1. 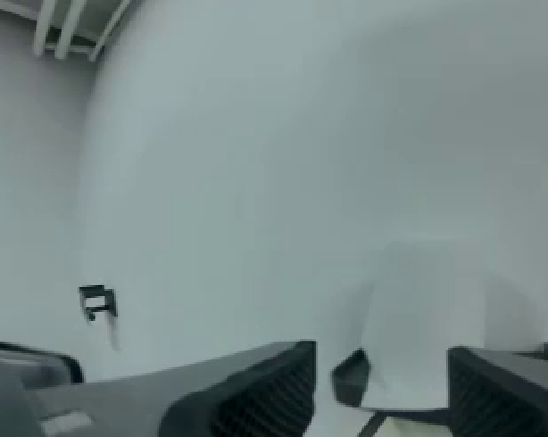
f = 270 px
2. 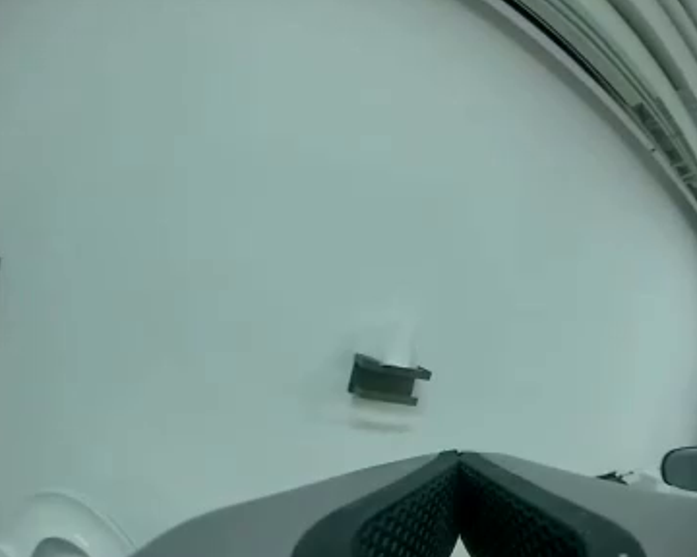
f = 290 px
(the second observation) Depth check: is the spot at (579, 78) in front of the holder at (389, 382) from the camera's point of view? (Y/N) N.
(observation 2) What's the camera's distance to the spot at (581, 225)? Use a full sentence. The camera's distance to the spot at (581, 225) comes out to 928 mm.
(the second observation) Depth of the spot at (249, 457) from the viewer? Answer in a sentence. Relative to the camera, the spot at (249, 457) sits at a depth of 643 mm.
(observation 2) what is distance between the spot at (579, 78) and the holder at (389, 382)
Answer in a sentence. In the real scene, the spot at (579, 78) and the holder at (389, 382) are separated by 1679 mm, point to point.
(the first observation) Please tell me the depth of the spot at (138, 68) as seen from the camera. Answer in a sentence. From the lens, the spot at (138, 68) is about 971 mm away.
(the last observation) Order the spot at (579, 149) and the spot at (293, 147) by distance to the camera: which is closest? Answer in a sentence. Comparing the spot at (579, 149) and the spot at (293, 147), the smaller distance from the camera belongs to the spot at (293, 147).
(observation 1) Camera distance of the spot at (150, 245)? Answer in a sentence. Along the camera's viewing axis, the spot at (150, 245) is 674 mm out.
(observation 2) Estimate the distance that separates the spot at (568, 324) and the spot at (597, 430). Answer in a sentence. A straight line from the spot at (568, 324) to the spot at (597, 430) would be 585 mm long.
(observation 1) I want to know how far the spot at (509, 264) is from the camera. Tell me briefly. The spot at (509, 264) sits 169 mm from the camera.
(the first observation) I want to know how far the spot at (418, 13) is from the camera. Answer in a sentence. The range from the camera to the spot at (418, 13) is 238 mm.
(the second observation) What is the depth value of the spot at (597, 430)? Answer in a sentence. The estimated depth of the spot at (597, 430) from the camera is 863 mm.
